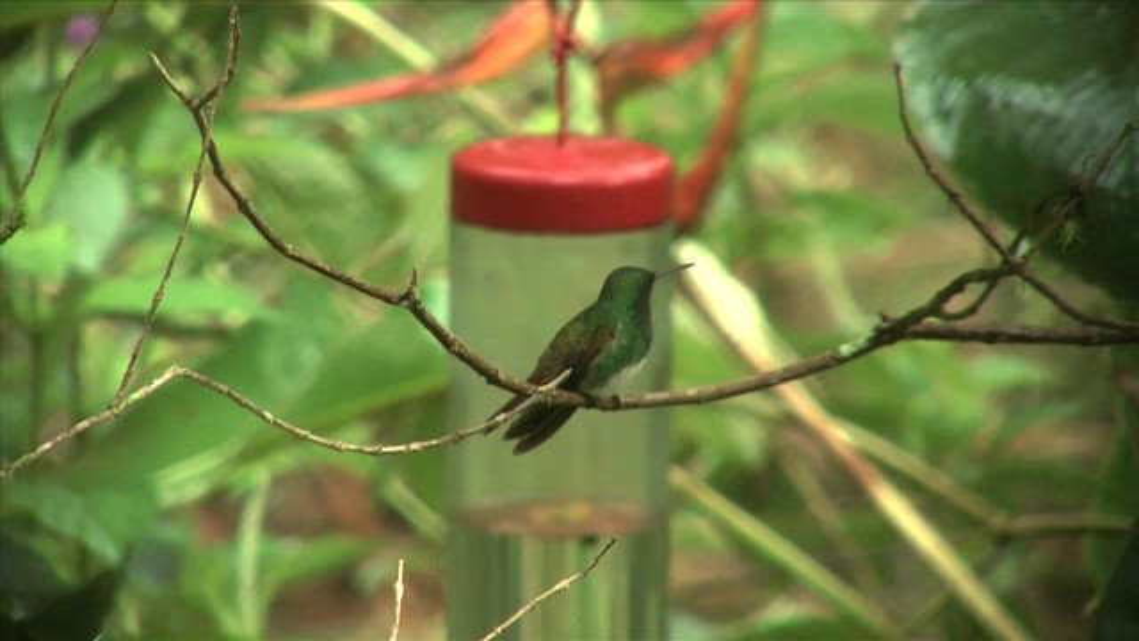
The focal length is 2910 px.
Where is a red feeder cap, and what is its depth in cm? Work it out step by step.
Location: (561, 184)
Edges: (451, 184), (671, 186)
Apparent span = √((671 − 451)² + (186 − 184)²) = 220 px
Physical span ≈ 8.5 cm
Distance from the camera = focal length × physical span / apparent span = 2910 × 8.5 / 220 = 112.4 cm
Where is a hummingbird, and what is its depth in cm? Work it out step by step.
Location: (591, 353)
Edges: (515, 453), (684, 264)
Apparent span = √((684 − 515)² + (453 − 264)²) = 254 px
Physical span ≈ 9.0 cm
Distance from the camera = focal length × physical span / apparent span = 2910 × 9.0 / 254 = 103.1 cm
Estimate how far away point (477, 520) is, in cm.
123.1
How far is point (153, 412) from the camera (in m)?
1.348
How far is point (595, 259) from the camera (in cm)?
116.4
